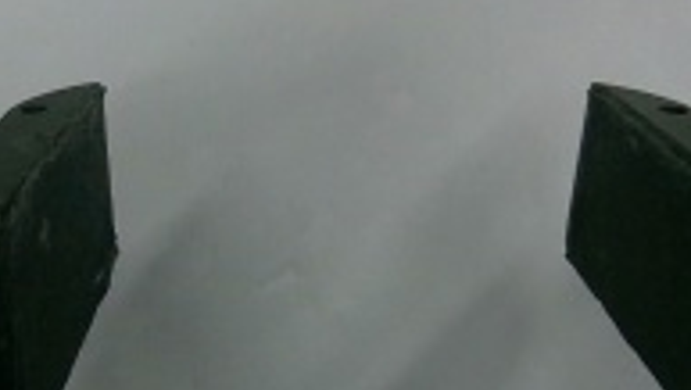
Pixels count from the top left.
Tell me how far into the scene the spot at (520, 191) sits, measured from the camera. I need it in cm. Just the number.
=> 12.4
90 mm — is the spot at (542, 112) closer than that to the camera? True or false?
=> false
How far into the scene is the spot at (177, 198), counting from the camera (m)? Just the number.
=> 0.118
